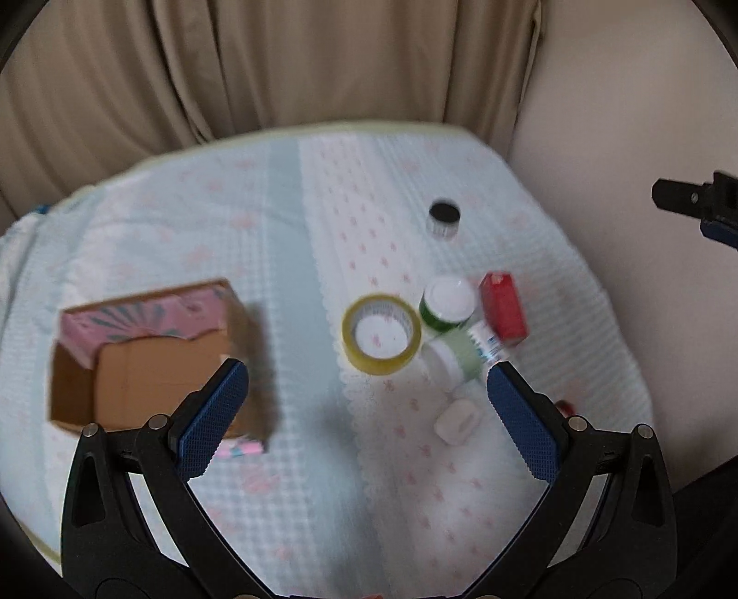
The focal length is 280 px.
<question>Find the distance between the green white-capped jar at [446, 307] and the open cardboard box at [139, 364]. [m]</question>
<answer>0.443m</answer>
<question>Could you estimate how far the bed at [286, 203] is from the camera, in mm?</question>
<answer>511mm</answer>
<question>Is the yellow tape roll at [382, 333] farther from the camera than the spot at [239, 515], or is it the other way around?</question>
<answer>The yellow tape roll at [382, 333]</answer>
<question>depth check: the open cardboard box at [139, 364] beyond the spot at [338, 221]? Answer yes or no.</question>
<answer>No</answer>
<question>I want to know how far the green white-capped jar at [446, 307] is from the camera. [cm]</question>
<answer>35.0cm</answer>
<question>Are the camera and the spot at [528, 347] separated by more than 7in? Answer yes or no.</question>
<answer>Yes</answer>
